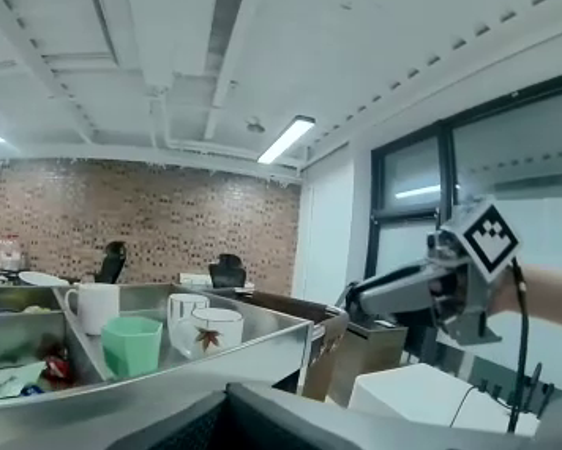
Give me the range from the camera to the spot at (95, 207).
about 2.88 m
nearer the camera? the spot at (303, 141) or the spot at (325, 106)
the spot at (325, 106)
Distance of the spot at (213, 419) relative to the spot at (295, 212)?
about 4.20 m
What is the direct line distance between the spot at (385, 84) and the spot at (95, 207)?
about 3.93 m
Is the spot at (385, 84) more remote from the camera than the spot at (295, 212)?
no
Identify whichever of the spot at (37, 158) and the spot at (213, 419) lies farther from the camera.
the spot at (37, 158)
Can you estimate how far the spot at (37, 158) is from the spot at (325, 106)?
about 4.19 m
